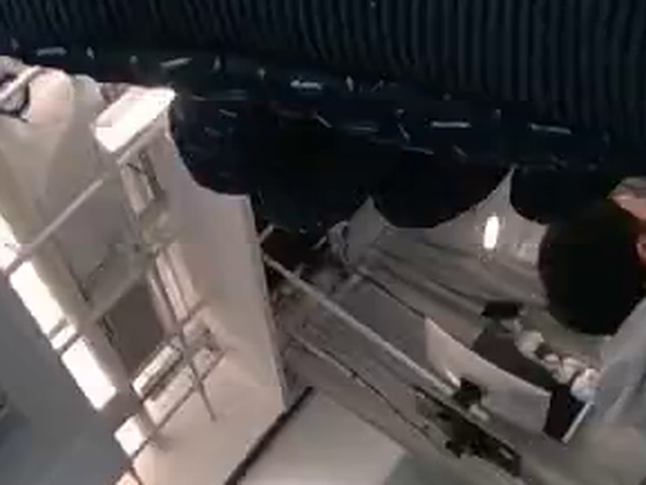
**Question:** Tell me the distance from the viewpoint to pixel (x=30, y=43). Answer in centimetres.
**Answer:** 9.4 centimetres

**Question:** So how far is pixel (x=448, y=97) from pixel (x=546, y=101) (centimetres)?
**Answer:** 0.8 centimetres

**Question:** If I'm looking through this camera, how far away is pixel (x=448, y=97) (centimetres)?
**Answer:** 7.9 centimetres

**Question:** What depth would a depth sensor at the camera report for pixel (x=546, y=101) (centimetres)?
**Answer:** 7.6 centimetres

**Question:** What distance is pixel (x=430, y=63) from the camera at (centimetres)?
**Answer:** 7.8 centimetres

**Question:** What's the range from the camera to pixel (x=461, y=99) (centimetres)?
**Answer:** 7.9 centimetres

